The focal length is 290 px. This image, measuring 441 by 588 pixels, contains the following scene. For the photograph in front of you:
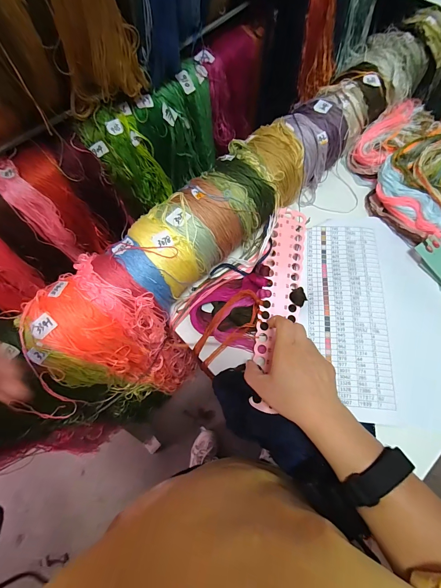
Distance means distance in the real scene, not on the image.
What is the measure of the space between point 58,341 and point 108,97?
0.30 metres

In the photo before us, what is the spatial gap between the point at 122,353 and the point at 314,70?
0.67 meters

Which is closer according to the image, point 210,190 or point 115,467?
point 210,190

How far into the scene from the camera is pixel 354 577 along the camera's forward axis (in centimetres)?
19.3

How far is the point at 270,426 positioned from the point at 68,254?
1.254 ft

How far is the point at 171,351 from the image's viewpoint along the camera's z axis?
0.47 m

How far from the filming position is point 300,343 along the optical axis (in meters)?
0.35

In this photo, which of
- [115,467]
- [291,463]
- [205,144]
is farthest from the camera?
[115,467]

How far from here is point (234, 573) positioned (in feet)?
0.63

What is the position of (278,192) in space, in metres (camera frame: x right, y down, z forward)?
(0.082, -0.144, 0.417)

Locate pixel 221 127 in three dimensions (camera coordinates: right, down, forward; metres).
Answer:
(0.002, -0.292, 0.512)

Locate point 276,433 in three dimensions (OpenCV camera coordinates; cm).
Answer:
(6.8, 16.9, 35.5)

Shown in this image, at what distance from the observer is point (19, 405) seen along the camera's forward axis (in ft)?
1.00

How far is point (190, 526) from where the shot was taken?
22.4 cm

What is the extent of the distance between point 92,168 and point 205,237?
7.20 inches

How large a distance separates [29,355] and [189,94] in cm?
41.2

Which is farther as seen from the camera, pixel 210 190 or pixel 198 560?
pixel 210 190

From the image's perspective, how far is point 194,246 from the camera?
36.9 centimetres

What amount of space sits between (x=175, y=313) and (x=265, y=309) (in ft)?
0.43

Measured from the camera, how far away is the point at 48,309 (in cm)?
31.8

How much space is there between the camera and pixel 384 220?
467 millimetres

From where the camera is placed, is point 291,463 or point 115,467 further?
point 115,467

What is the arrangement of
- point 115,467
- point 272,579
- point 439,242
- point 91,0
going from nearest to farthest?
point 272,579 → point 91,0 → point 439,242 → point 115,467
